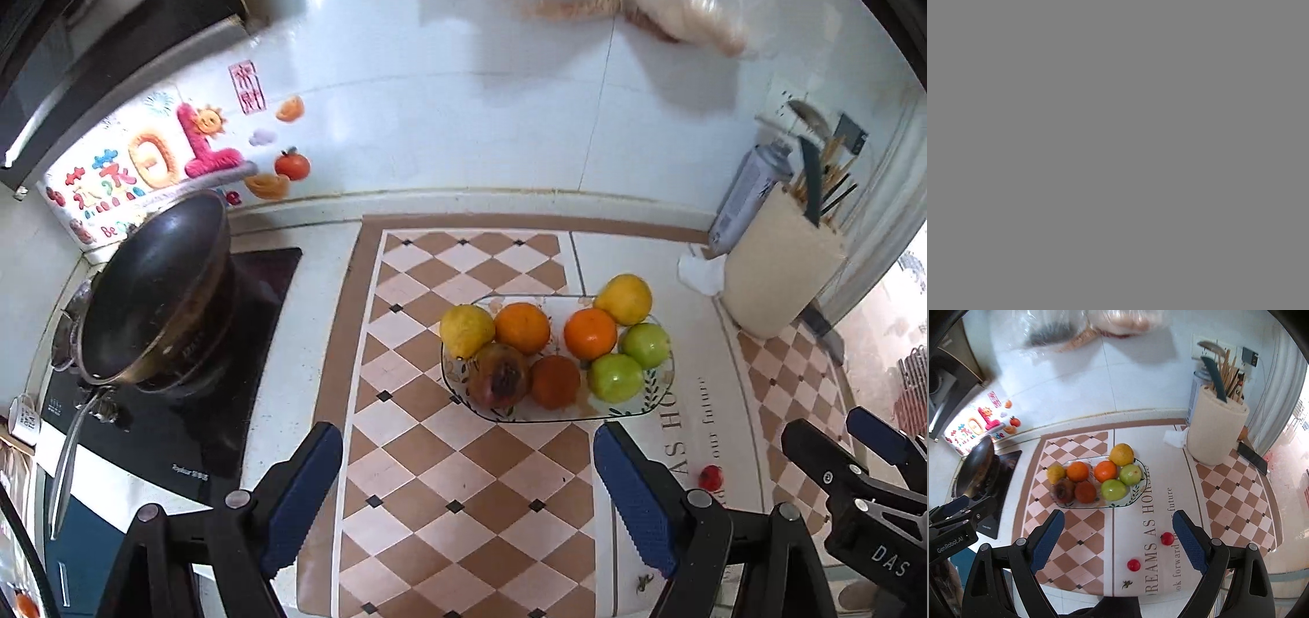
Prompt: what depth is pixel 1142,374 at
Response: About 38.8 cm

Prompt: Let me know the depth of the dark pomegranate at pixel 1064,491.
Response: About 34.4 cm

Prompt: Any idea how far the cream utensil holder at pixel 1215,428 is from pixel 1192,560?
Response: About 33.5 cm

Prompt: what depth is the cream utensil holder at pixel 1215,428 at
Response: About 29.3 cm

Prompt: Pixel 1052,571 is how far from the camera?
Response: About 29.1 cm

